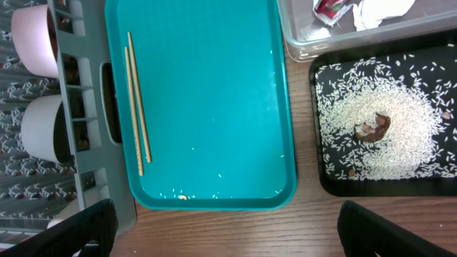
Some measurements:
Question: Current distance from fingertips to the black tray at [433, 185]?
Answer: 33.4 cm.

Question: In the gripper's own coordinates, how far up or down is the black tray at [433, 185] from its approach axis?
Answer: 11.9 cm down.

